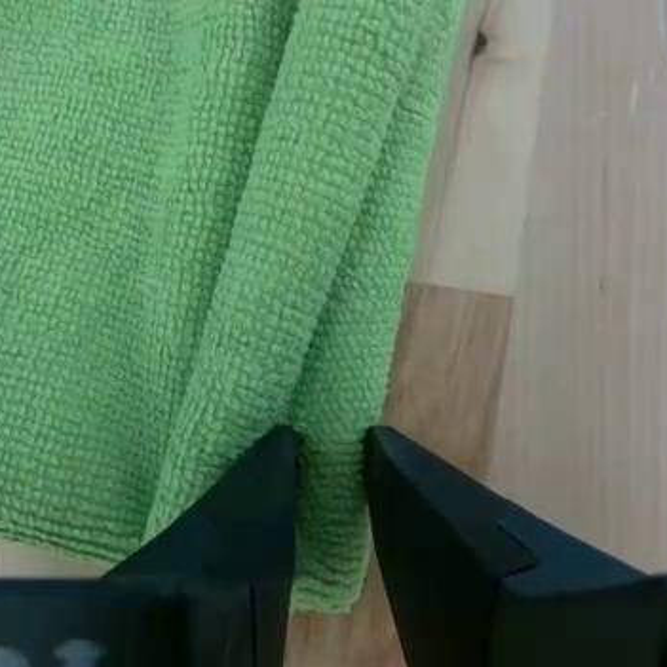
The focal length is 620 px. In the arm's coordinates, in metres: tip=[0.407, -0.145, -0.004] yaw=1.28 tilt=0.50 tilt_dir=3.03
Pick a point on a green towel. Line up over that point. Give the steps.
Green towel: at (37, 215)
Where the gripper would land: (324, 455)
Gap right in the image ≈ -0.057 m
Gap up in the image ≈ 0.047 m
Image right, in the arm's axes = (cos(yaw), sin(yaw)) = (cos(1.28), sin(1.28)) = (0.287, 0.958)
Image up, in the arm's axes = (-sin(yaw), cos(yaw)) = (-0.958, 0.287)
Move = gap right × image right + gap up × image up = -0.057 × (0.287, 0.958) + 0.047 × (-0.958, 0.287) = (-0.061, -0.041) m
Goal = tip + move = (0.407, -0.145) + (-0.061, -0.041) = (0.346, -0.186) m
Distance to move = √((-0.061)² + (-0.041)²) = 0.073 m
Lined up already (within 0.02 m)? 0.073 ≥ 0.02, so no
